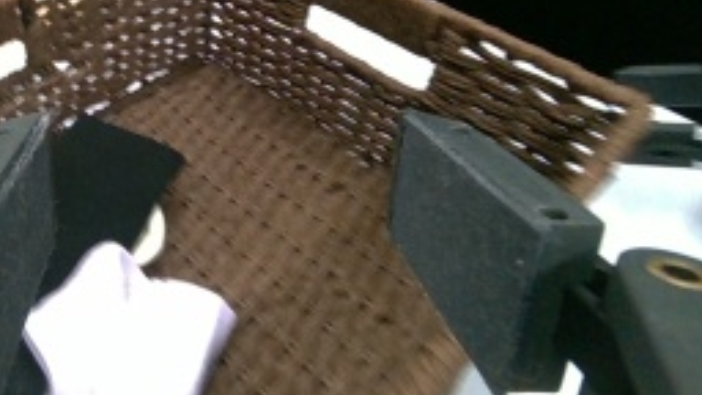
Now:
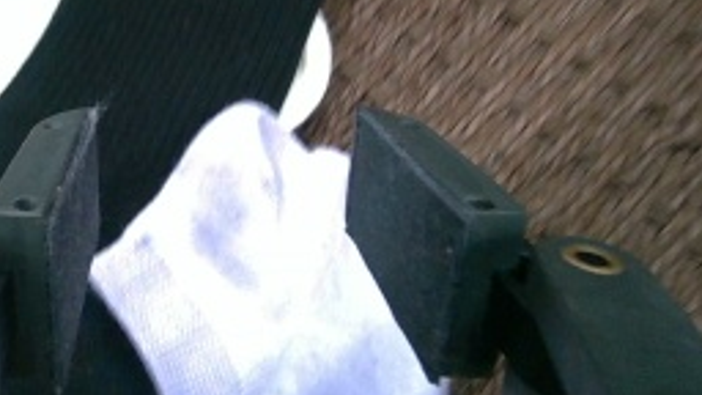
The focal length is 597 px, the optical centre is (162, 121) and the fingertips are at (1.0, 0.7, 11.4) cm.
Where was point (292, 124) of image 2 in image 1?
[139, 261]
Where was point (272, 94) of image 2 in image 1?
[127, 240]
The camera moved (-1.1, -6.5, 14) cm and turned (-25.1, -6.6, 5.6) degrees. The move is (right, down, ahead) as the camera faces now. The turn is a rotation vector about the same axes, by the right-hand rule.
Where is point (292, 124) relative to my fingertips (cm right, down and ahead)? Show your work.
In image 1: (139, 261)
Lens distortion: small
With the camera's turn undone = (139, 261) rotated by (25.1, 6.6, -5.6) degrees = (210, -7)
Parallax in y = -7 − 124 = -131 px
Pixels from centre = -7 − 121 = -128 px
Depth = (focal length × move down − pixels from centre × move ahead) ÷ parallax = (597 × (-6.5) − (-128) × 14) ÷ (-131) = (-3880.5 − (-1792)) ÷ (-131) = -2088.5 ÷ (-131) = 15.9 cm
Right of the camera = (x − centre x) × depth ÷ focal length = (292 − 162) × 15.9 ÷ 597 = 3.5 cm
Down from the camera = (y − centre y) × depth ÷ focal length = (124 − 121) × 15.9 ÷ 597 = 0.1 cm
From the fingertips = (right, down, depth) − fingertips = (3.5, 0.1, 15.9) − (1.0, 0.7, 11.4) = (2.5, -0.6, 4.5) cm
If I closed now, would that point be between the fingertips? no
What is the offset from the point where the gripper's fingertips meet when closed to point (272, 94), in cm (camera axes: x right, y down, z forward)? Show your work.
In image 1: (127, 240)
Lens distortion: small
With the camera's turn undone = (127, 240) rotated by (25.1, 6.6, -5.6) degrees = (196, -26)
Parallax in y = -26 − 94 = -120 px
Pixels from centre = -26 − 121 = -147 px
Depth = (focal length × move down − pixels from centre × move ahead) ÷ parallax = (597 × (-6.5) − (-147) × 14) ÷ (-120) = (-3880.5 − (-2058)) ÷ (-120) = -1822.5 ÷ (-120) = 15.2 cm
Right of the camera = (x − centre x) × depth ÷ focal length = (272 − 162) × 15.2 ÷ 597 = 2.8 cm
Down from the camera = (y − centre y) × depth ÷ focal length = (94 − 121) × 15.2 ÷ 597 = -0.7 cm
From the fingertips = (right, down, depth) − fingertips = (2.8, -0.7, 15.2) − (1.0, 0.7, 11.4) = (1.8, -1.4, 3.8) cm
If I closed now, would that point be between the fingertips? no
